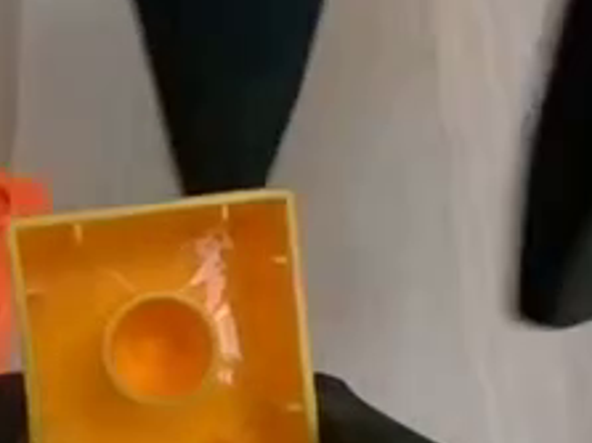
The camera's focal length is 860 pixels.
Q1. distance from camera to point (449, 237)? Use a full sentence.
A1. From the viewpoint of this photo, point (449, 237) is 192 mm away.

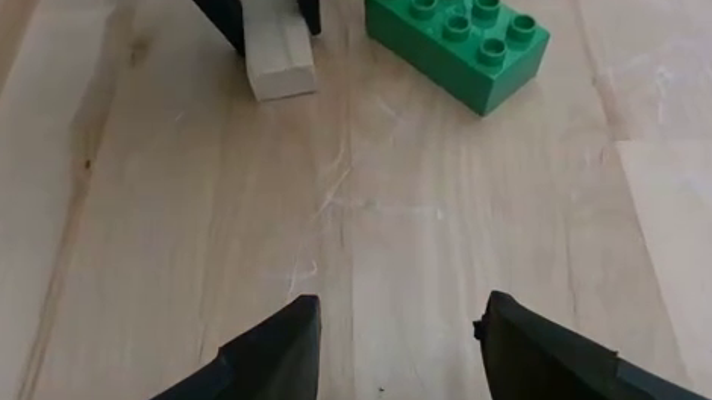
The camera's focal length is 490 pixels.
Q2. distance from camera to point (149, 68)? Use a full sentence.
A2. From the viewpoint of this photo, point (149, 68) is 202 mm away.

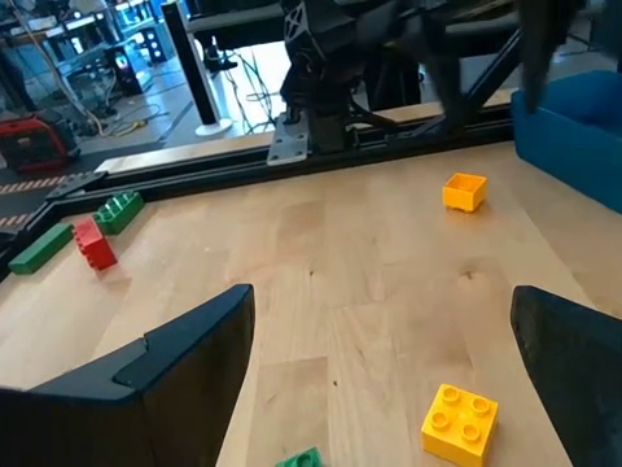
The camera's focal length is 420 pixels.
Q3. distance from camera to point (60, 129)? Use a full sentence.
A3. From the viewpoint of this photo, point (60, 129) is 3375 mm away.

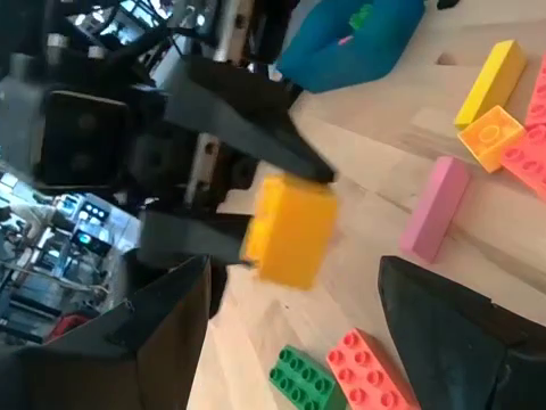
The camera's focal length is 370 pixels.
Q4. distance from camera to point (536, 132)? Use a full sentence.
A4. From the viewpoint of this photo, point (536, 132) is 226 mm away.

